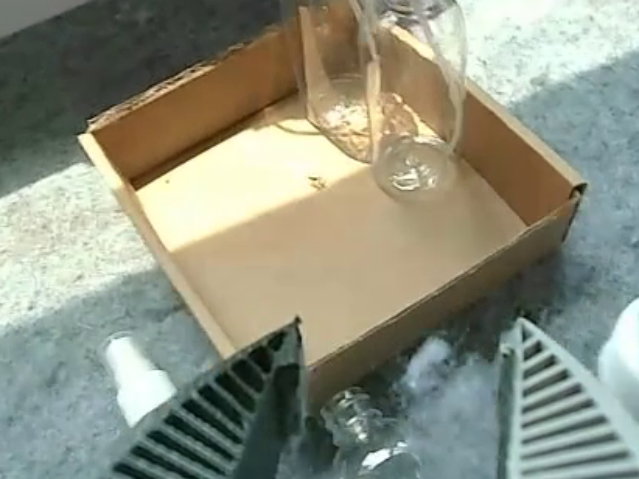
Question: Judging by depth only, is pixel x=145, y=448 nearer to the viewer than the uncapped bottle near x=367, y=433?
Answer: yes

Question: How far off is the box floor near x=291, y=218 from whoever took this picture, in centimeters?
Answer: I'd estimate 32.4 centimeters.

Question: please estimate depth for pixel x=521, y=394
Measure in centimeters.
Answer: About 10.6 centimeters.

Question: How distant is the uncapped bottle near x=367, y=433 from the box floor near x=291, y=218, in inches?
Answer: Around 4.5 inches, point to point.

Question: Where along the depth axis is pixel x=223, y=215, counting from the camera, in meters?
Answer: About 0.328 meters.

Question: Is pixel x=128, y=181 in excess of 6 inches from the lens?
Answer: yes

